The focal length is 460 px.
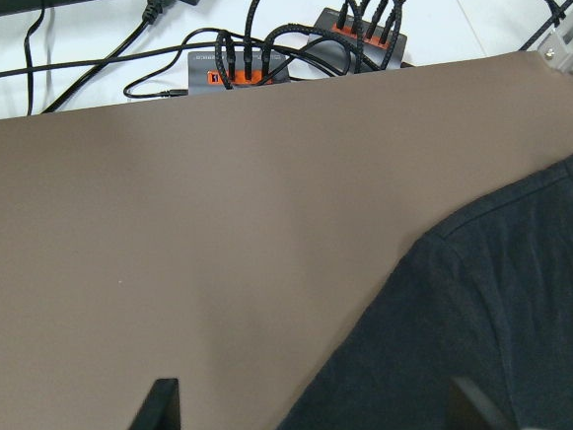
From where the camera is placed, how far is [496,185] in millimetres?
350

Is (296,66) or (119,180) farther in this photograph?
(296,66)

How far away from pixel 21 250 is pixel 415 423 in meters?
0.260

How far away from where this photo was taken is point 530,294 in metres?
0.307

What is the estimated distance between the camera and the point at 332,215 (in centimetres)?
32.2

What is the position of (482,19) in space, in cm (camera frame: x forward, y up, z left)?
(51.9, 21.9, -21.9)

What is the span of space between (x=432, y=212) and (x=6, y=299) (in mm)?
285

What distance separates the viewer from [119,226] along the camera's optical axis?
0.301 metres

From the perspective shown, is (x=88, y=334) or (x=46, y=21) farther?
(x=46, y=21)

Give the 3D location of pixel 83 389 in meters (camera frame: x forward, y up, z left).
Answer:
(0.252, -0.097, 0.113)

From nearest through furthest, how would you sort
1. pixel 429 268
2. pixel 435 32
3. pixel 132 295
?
pixel 132 295 → pixel 429 268 → pixel 435 32

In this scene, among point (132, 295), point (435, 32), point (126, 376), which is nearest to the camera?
point (126, 376)

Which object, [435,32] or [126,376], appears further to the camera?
[435,32]

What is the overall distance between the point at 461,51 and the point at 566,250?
0.264m

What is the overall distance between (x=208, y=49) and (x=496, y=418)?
1.355ft

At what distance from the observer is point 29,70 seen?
42.0 centimetres

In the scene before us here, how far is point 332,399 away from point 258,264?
93 mm

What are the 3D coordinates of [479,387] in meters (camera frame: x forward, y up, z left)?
(0.272, -0.101, -0.114)

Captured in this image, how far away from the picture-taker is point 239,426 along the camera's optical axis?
24.7cm

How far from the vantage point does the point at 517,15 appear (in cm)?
52.6

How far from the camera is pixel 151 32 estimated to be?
18.23 inches

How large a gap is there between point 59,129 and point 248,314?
0.626 ft

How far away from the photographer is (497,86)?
1.275 feet
